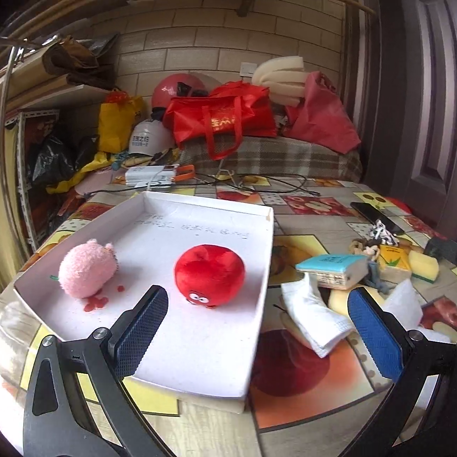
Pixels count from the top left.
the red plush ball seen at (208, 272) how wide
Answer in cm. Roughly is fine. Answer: 6 cm
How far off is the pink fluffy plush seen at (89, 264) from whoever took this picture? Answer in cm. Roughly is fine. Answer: 17 cm
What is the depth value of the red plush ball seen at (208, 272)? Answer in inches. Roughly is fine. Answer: 7 in
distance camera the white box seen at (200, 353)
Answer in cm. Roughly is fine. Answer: 15 cm
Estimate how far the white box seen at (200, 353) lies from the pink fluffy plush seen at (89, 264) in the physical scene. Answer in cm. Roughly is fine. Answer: 14 cm
